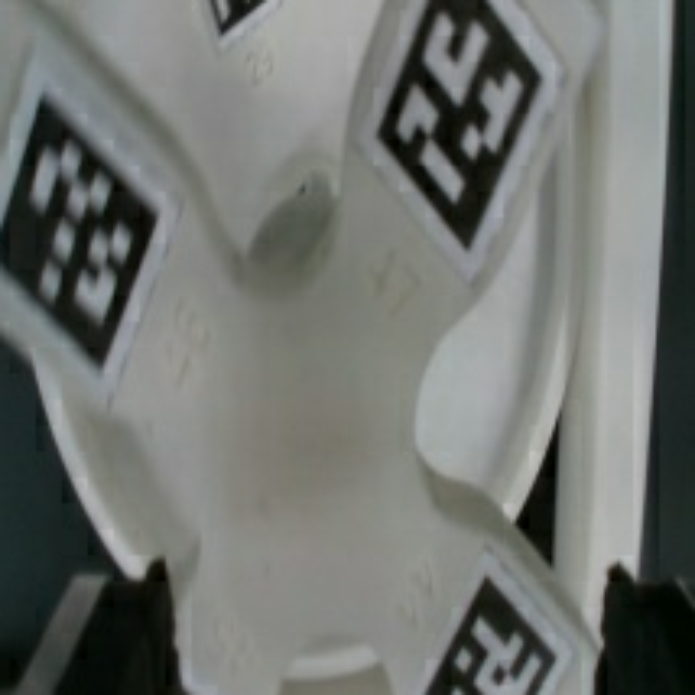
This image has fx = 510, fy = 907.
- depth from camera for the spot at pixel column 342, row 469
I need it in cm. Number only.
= 9.4
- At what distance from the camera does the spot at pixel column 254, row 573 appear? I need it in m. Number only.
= 0.097
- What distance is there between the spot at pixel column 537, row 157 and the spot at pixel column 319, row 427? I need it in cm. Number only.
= 4.5
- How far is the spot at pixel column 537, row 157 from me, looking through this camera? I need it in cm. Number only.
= 8.5
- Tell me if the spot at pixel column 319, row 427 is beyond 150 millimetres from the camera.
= nope
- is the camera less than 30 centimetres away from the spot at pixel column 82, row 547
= yep
